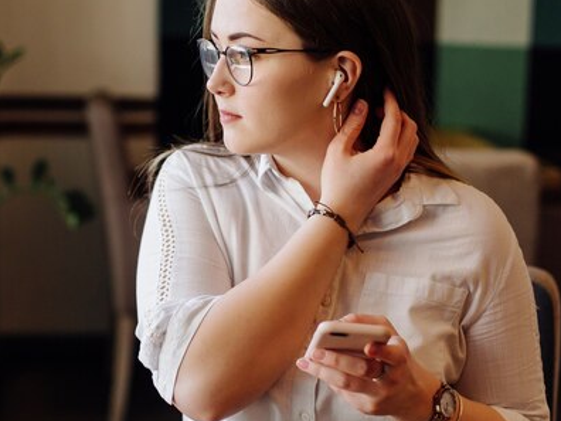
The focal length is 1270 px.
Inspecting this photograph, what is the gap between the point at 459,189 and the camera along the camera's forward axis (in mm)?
1695

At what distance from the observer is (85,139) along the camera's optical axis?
4.33m

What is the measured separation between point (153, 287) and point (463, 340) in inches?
15.9

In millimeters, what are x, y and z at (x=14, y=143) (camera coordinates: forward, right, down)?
(4316, -904, -227)

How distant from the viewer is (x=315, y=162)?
1.73 meters

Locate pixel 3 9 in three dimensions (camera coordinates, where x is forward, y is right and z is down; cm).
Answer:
(421, -92, -67)

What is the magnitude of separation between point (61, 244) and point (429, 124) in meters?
2.76

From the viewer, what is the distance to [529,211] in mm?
3429

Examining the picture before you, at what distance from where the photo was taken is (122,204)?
3.64 metres

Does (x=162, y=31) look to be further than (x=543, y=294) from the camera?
Yes

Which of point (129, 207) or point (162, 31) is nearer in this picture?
point (129, 207)

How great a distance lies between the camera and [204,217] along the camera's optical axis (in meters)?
1.67

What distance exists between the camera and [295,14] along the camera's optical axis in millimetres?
1617

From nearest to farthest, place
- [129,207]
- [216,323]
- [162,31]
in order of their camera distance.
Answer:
[216,323]
[129,207]
[162,31]

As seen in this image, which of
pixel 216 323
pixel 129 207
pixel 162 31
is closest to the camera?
pixel 216 323

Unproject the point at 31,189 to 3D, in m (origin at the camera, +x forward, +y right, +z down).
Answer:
(3.46, -0.68, -0.06)

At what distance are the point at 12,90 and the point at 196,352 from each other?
291cm

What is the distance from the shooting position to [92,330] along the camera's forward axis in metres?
4.50

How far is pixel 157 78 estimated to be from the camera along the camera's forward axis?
434 cm

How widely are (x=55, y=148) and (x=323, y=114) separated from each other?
2769mm

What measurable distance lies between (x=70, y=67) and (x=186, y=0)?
45 cm

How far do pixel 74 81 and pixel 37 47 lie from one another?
0.17 m

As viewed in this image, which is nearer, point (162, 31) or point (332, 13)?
point (332, 13)
